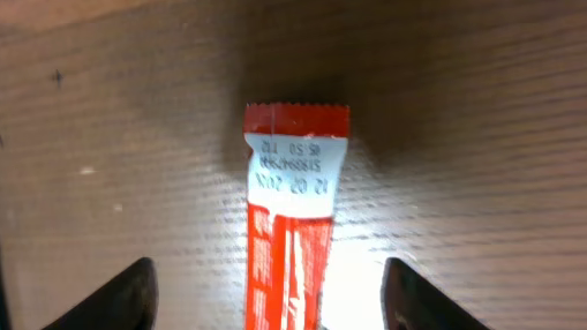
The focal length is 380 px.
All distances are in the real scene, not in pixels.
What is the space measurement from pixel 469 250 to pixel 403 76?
62 millimetres

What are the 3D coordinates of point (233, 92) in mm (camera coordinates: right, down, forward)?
(-20, -24, 123)

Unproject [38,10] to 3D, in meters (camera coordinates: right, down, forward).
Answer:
(-0.089, -0.054, 0.122)

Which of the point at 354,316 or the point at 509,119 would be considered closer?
the point at 509,119

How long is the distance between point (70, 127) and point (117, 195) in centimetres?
3.0

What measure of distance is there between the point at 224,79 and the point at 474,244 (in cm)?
9.9

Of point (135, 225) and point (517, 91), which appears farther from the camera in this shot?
point (135, 225)

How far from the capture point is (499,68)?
4.42 inches

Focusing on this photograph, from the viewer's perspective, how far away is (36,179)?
0.461 feet

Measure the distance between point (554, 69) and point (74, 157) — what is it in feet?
0.528

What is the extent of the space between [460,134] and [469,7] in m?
0.037

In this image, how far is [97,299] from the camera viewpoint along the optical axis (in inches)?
2.87

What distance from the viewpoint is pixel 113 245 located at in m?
0.144

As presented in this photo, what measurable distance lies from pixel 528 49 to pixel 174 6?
107mm

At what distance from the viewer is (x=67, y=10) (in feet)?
0.397

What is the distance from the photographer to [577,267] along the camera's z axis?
0.413 feet

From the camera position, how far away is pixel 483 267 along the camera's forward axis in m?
0.129

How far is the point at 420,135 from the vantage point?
0.120 meters

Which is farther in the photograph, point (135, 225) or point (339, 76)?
point (135, 225)

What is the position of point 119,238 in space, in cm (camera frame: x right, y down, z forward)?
(-6.9, 2.9, 14.3)

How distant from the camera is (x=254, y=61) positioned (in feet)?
0.391
